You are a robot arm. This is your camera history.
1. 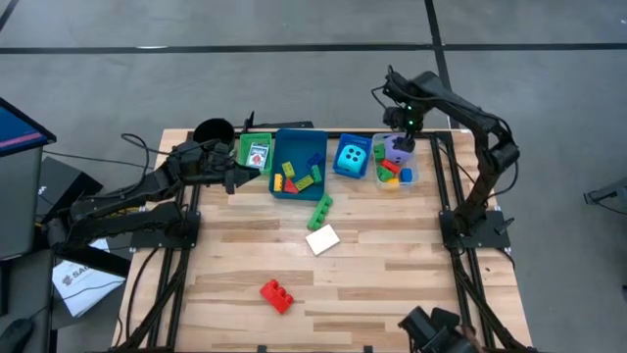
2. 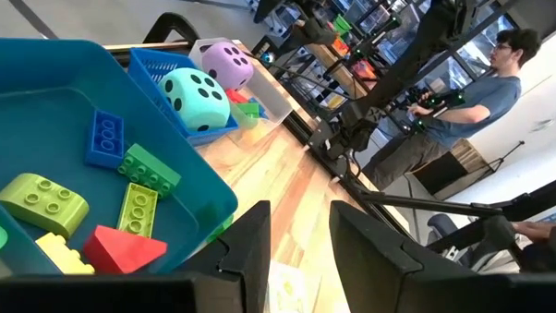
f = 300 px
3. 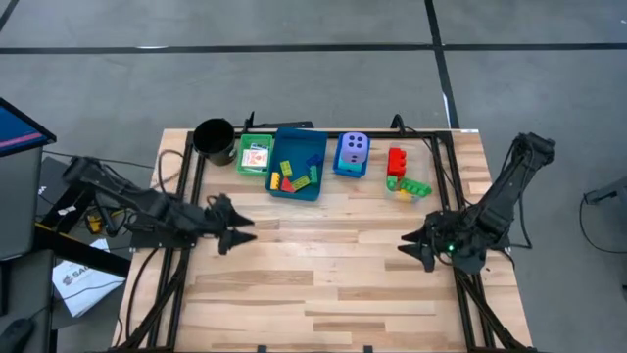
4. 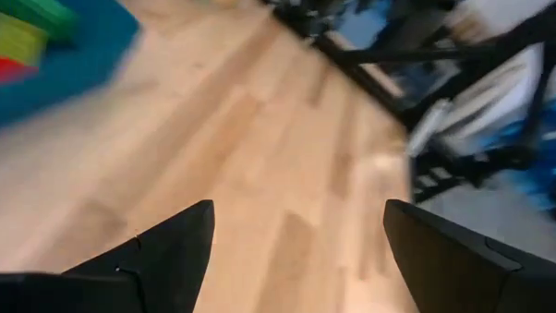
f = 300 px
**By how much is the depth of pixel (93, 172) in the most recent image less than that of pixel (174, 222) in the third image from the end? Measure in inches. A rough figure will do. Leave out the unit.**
4

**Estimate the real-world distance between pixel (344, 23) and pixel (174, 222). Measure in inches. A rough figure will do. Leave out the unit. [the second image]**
100

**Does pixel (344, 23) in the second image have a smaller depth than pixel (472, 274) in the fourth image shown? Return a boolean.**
False

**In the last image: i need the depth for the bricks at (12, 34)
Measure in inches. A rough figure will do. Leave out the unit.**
10

